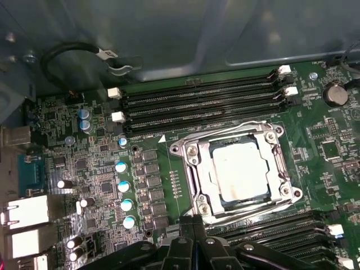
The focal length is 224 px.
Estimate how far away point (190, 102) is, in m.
0.193
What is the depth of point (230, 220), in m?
0.176
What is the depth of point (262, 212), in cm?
17.9
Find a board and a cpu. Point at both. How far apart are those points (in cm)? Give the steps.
Board: pixel (315, 152), depth ≈ 19.8 cm
Cpu: pixel (239, 169), depth ≈ 17.9 cm
Difference across the image ≈ 7.5 cm
Depth difference = 19.8 − 17.9 = 1.9 cm
Straight-line distance = √(difference across the image² + depth difference²) = √(7.5² + 1.9²) = 7.7 cm
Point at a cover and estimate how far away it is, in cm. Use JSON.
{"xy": [194, 163], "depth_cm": 18.1}
